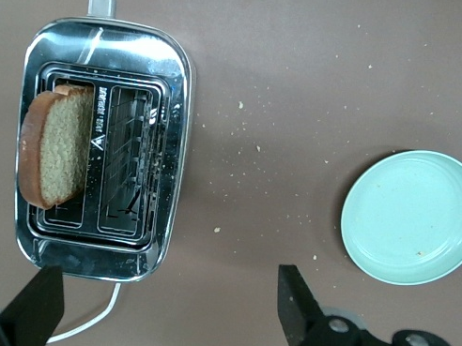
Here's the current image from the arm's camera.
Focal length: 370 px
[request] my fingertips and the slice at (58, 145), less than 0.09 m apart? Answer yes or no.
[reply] No
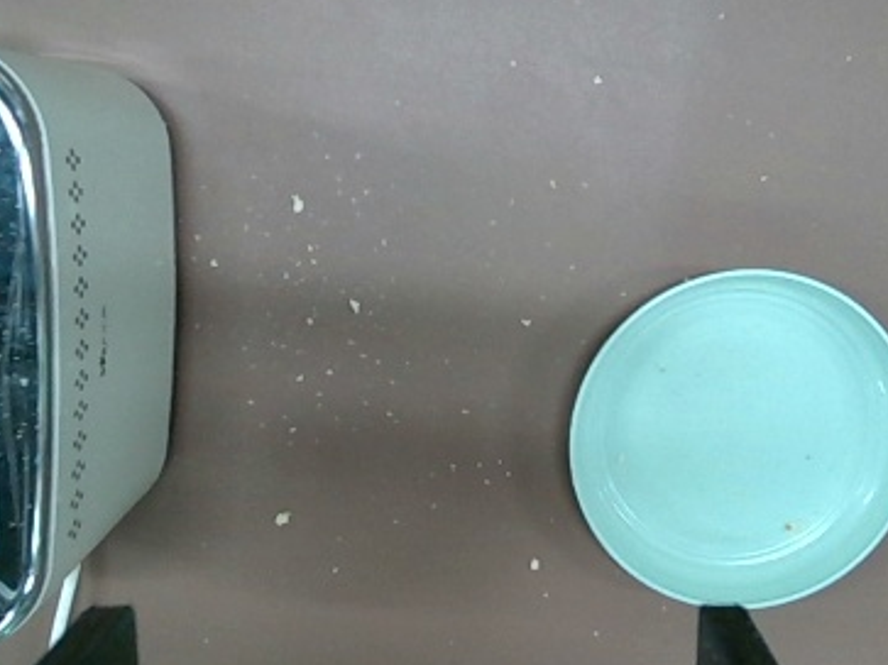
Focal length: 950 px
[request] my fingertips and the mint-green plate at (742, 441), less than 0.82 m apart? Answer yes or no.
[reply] Yes
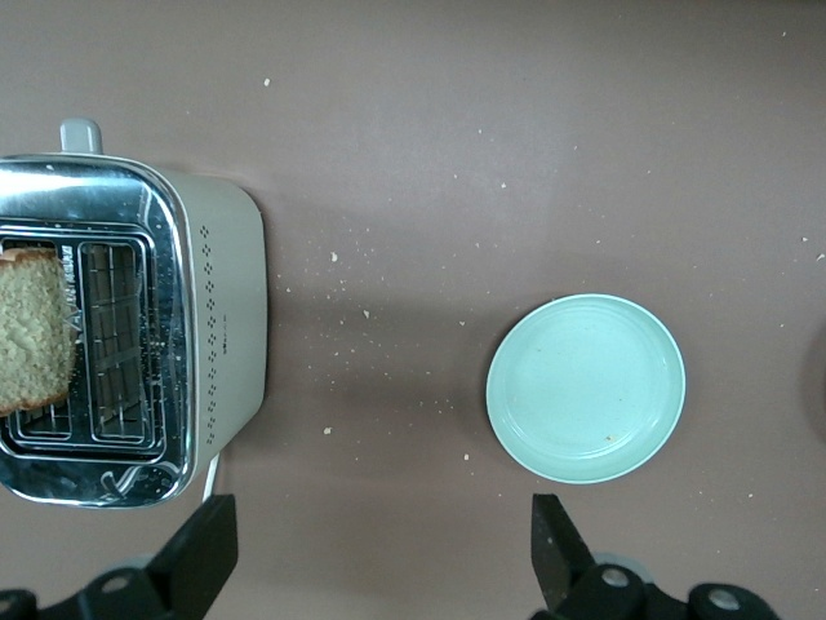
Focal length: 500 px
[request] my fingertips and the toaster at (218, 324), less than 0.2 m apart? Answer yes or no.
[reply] No
